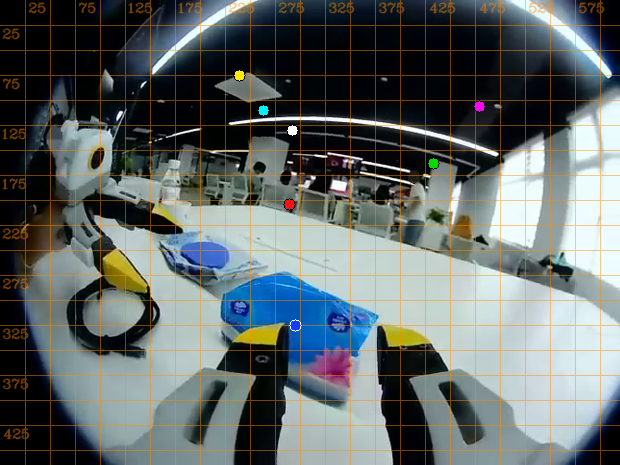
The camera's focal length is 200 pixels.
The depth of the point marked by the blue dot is 0.5 feet.
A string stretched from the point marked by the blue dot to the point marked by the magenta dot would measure 12.6 feet.
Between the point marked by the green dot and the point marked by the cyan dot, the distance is 15.3 feet.
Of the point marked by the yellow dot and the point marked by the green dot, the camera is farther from the point marked by the green dot.
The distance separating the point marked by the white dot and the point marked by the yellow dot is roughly 7.9 feet.
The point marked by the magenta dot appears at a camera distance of 7.1 feet.
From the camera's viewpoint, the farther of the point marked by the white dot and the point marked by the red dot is the point marked by the white dot.
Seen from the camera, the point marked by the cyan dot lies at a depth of 13.5 feet.
